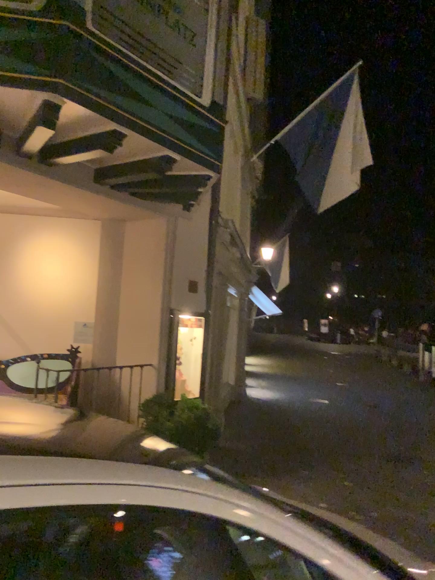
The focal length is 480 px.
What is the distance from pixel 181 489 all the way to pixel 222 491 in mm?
120

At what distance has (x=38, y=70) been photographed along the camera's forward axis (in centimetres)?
294

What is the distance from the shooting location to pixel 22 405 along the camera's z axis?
1.39m

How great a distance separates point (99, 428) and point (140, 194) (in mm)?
3701

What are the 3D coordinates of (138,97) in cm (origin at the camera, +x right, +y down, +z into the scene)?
(-57, -135, 348)

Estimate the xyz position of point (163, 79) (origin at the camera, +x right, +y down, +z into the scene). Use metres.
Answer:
(-0.41, -1.57, 3.70)

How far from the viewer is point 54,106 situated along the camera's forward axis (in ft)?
10.0

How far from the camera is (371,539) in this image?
1.92 m

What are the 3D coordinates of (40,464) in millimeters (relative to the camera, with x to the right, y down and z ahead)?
(-329, 339, 903)

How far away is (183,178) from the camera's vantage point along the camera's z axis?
14.3 feet

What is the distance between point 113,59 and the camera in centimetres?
327

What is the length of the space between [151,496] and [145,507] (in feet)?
0.08

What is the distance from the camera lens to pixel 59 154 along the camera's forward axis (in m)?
3.69

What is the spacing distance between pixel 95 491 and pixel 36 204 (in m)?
4.42

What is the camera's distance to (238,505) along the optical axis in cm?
106

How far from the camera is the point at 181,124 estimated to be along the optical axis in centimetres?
389

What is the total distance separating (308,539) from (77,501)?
53cm
